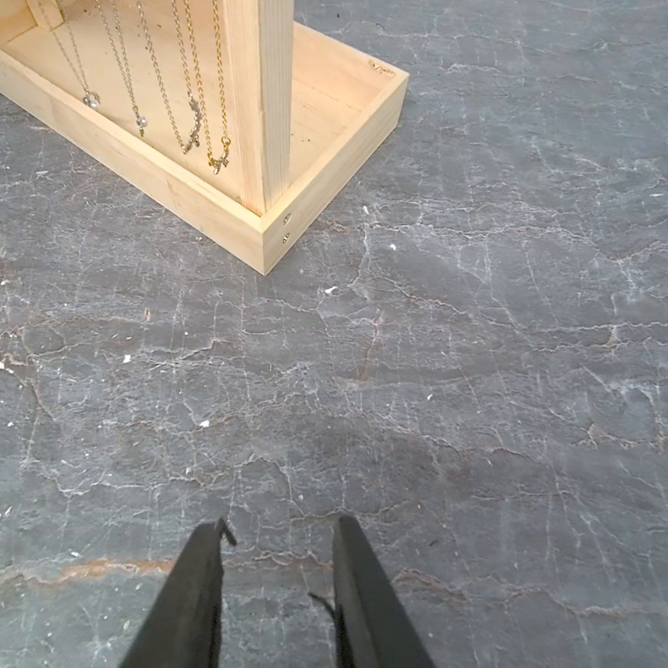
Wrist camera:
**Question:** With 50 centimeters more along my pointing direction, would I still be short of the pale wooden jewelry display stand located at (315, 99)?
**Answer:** no

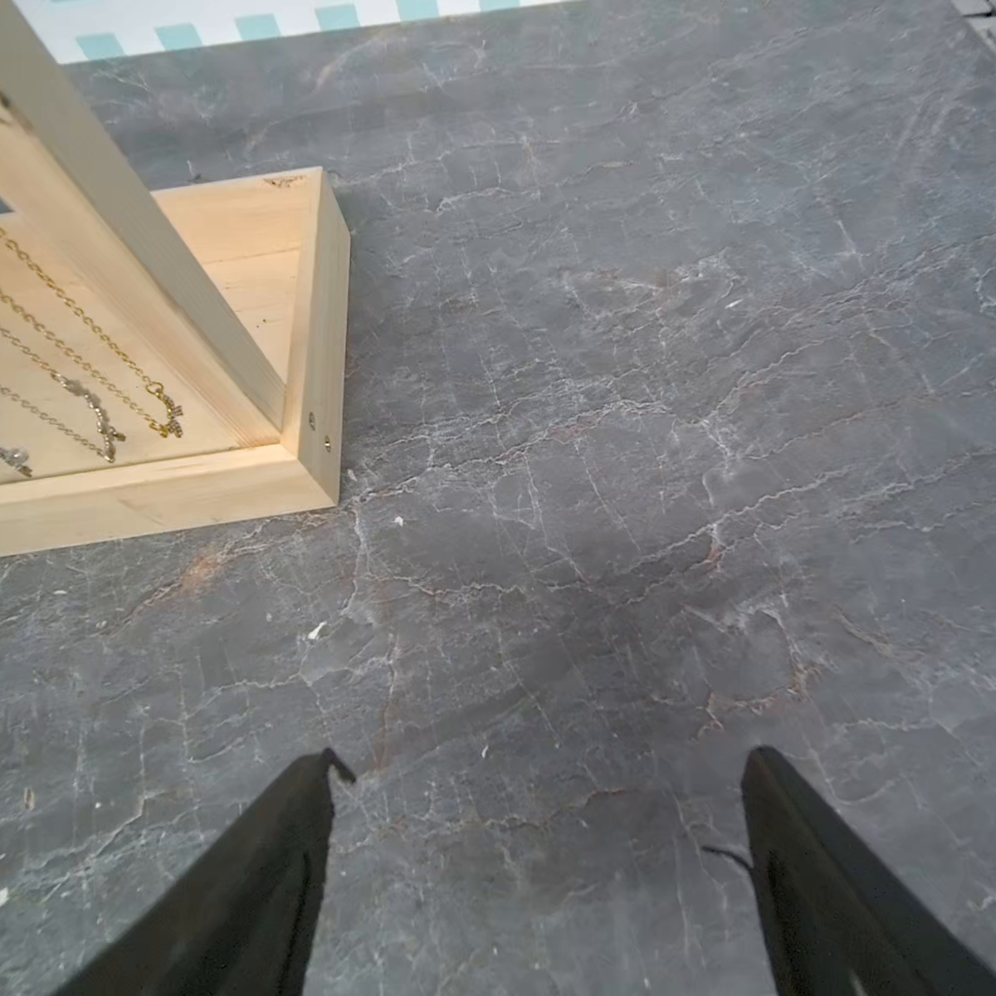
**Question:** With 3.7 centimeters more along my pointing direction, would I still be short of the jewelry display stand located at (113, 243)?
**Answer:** yes

